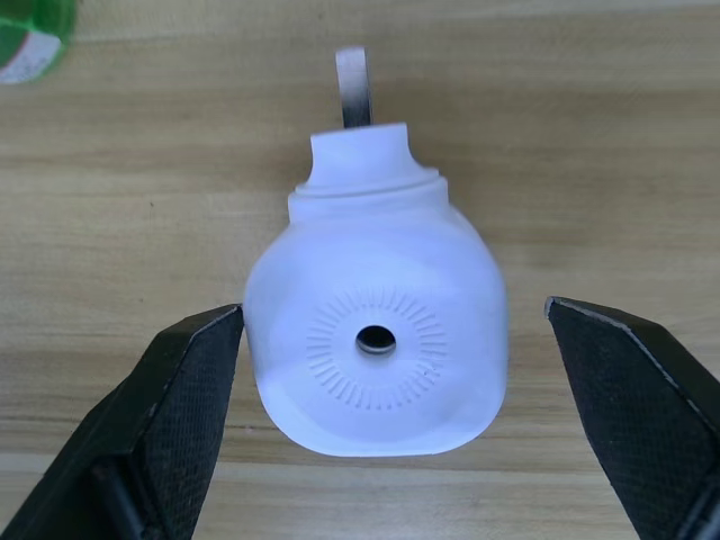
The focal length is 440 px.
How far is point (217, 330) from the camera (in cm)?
9.0
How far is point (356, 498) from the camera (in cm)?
15.7
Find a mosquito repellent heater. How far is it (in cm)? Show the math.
Pixel: (376, 340)
Endpoints: (375, 125), (375, 456)
Size in pixels = 456 - 125 = 331 px
Real size ≈ 7.1 cm
Depth = focal length · real size / size in pixels = 440 · 7.1 / 331 = 9.4 cm
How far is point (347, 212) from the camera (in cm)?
8.8
